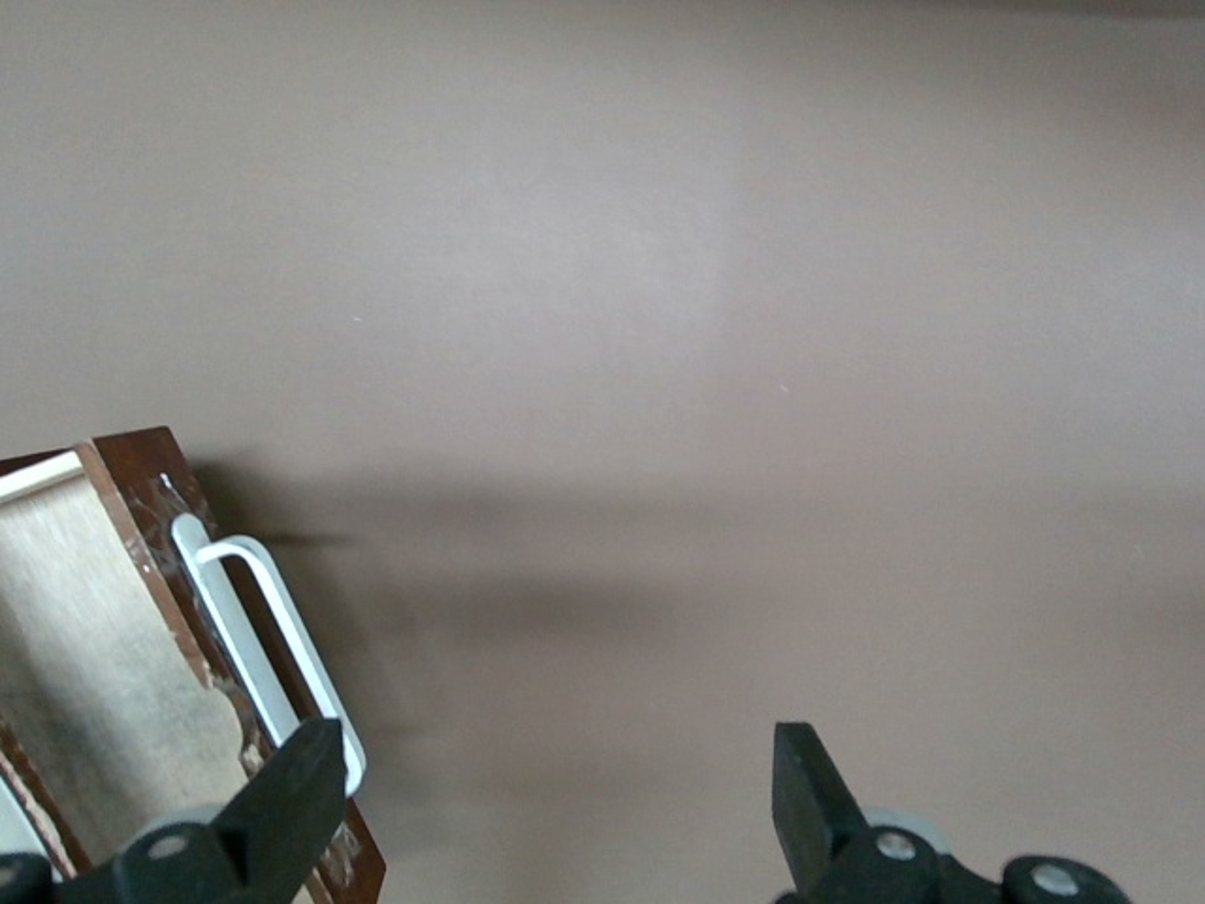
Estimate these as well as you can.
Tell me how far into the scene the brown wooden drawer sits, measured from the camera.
42.7 centimetres
